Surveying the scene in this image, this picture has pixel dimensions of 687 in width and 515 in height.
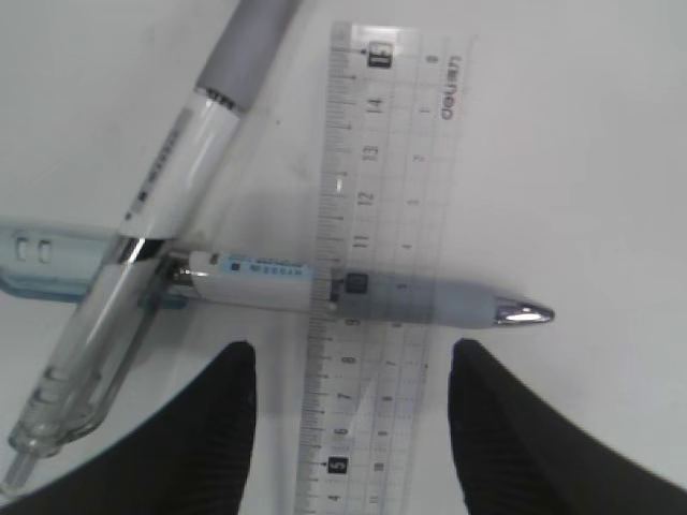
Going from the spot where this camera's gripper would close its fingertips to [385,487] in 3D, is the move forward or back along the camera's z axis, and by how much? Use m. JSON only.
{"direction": "forward", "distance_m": 0.021}

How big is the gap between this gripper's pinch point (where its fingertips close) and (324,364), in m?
0.015

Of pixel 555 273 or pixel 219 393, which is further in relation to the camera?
pixel 555 273

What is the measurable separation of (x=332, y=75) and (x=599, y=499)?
98mm

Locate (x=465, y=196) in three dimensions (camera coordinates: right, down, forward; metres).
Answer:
(0.030, -0.011, 0.131)

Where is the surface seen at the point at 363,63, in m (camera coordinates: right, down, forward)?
(0.004, -0.041, 0.124)

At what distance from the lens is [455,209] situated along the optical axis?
0.430 feet

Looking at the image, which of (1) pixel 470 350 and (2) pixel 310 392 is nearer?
(1) pixel 470 350

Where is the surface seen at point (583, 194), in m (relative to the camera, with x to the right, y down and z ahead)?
(0.059, -0.011, 0.132)

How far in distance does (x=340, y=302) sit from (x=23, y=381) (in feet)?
0.273

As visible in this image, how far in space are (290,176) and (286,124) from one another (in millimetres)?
12

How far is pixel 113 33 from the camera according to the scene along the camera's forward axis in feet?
0.399

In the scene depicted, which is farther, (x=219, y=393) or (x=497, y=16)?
(x=497, y=16)

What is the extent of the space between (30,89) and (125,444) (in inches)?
3.48

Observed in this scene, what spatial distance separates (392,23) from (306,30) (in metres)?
0.020

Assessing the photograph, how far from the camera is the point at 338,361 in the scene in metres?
0.133

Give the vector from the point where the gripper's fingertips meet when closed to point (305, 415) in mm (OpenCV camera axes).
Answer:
(-12, 14, 16)

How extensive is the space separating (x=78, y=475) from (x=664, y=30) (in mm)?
148

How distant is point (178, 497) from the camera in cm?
7.0

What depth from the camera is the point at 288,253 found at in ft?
0.428

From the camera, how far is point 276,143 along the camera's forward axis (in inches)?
4.98

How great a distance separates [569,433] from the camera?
8.0 cm

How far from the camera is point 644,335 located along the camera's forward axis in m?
0.139

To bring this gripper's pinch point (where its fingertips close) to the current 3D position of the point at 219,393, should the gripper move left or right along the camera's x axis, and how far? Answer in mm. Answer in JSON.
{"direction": "left", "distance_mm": 24}

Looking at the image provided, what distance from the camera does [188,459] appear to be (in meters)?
0.075
